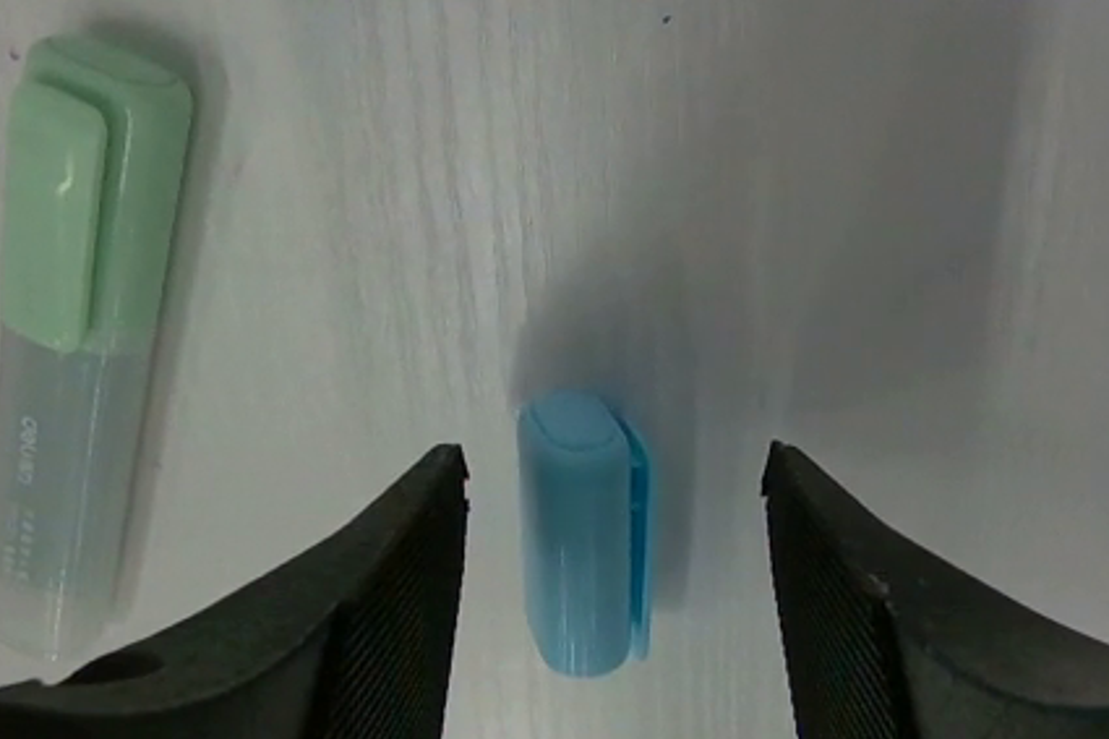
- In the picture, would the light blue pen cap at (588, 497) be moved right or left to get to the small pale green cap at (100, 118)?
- Left.
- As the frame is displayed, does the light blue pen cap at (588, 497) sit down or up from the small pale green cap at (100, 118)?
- Down.
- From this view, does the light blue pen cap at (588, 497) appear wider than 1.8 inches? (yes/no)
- No.
